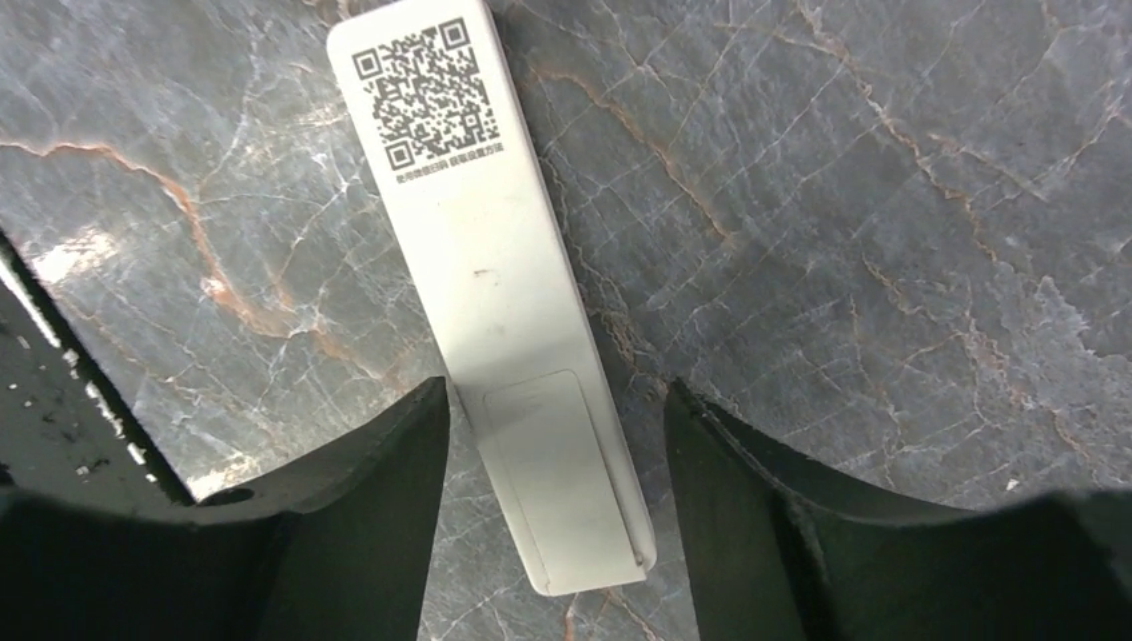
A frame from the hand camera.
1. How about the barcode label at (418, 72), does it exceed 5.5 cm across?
no
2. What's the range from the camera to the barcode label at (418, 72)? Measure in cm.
12.2 cm
